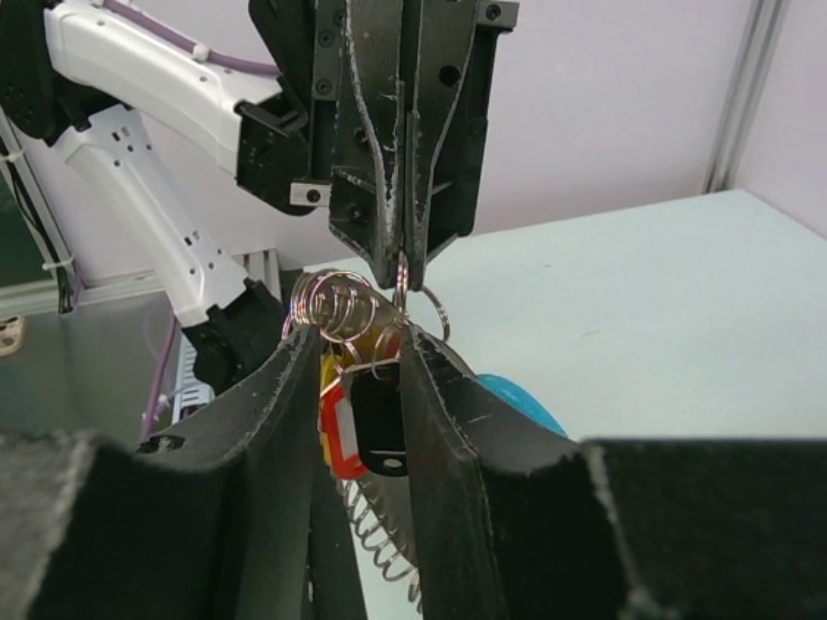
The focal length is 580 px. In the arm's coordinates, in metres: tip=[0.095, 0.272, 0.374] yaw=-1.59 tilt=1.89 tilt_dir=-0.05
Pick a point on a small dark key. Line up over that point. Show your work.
Small dark key: at (372, 388)
Spot straight below the gripper: (372, 436)
Error right in the picture ≈ 0.002 m
Error up in the picture ≈ 0.008 m
Picture right, in the arm's axes = (cos(yaw), sin(yaw)) = (cos(-1.59), sin(-1.59)) = (-0.019, -1.000)
Picture up, in the arm's axes = (-sin(yaw), cos(yaw)) = (1.000, -0.019)
Move = error right × picture right + error up × picture up = 0.002 × (-0.019, -1.000) + 0.008 × (1.000, -0.019) = (0.008, -0.002) m
New position = tip + move = (0.095, 0.272) + (0.008, -0.002) = (0.103, 0.270) m
Distance to move = √(0.008² + (-0.002)²) = 0.008 m
Already lined up (within 0.02 m)? 0.008 < 0.02, so yes
